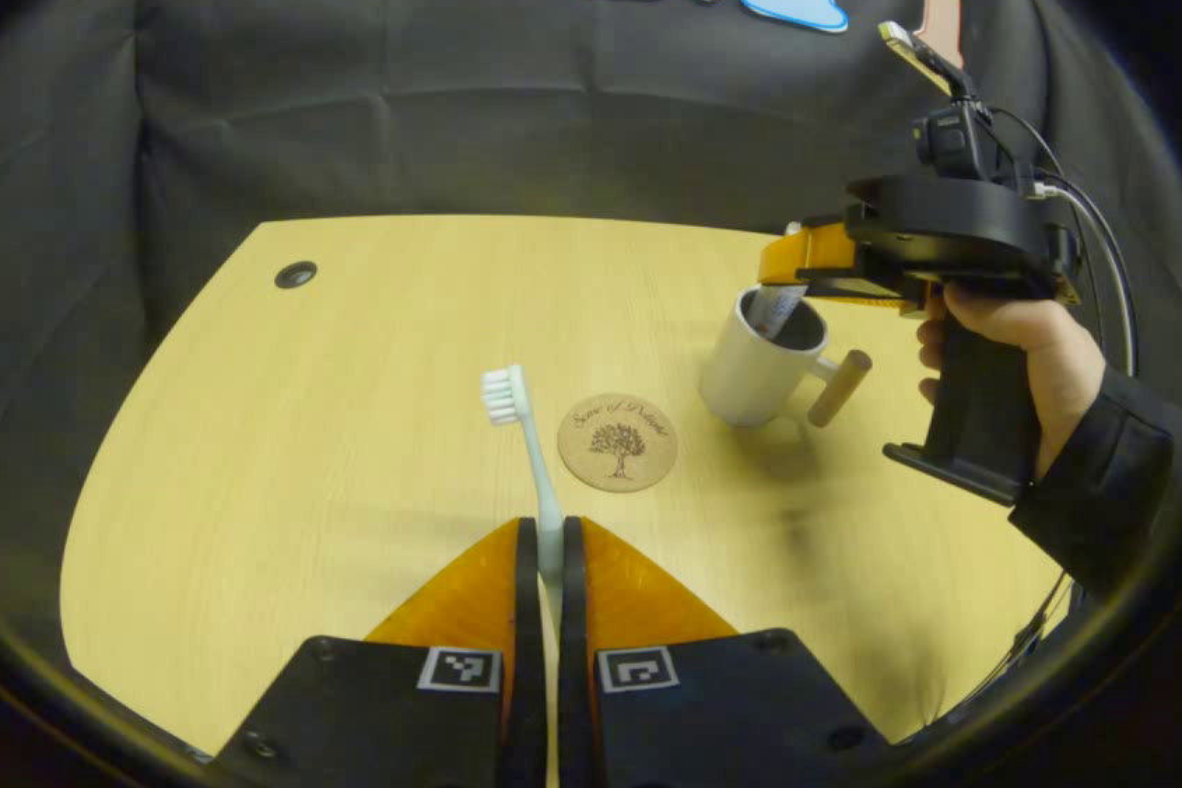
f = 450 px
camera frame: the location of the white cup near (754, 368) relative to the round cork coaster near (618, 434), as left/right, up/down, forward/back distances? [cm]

right by 10.3, up by 6.2, back by 3.4

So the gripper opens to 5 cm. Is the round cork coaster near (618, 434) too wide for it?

Yes.

